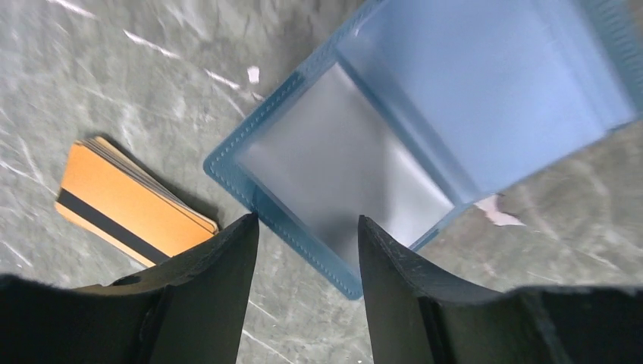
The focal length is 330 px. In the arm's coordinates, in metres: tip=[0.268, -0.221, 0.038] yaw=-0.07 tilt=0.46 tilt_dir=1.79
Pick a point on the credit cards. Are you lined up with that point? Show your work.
Credit cards: pixel (130, 200)
Going straight down, the gripper lands at: (311, 211)
Offset right in the picture ≈ -0.104 m
Offset up in the picture ≈ -0.007 m (measured in the arm's xy plane; from this camera angle, the point appears above the landing spot)
Picture right, in the arm's axes = (cos(yaw), sin(yaw)) = (cos(-0.07), sin(-0.07)) = (0.998, -0.070)
Picture up, in the arm's axes = (-sin(yaw), cos(yaw)) = (0.070, 0.998)
Move = offset right × picture right + offset up × picture up = -0.104 × (0.998, -0.070) + (-0.007) × (0.070, 0.998) = (-0.104, 0.000) m
Target = tip + move = (0.268, -0.221) + (-0.104, 0.000) = (0.164, -0.221) m
Length of the move = √((-0.104)² + 0.000²) = 0.104 m
Lined up (within 0.02 m)? 0.104 ≥ 0.02, so no
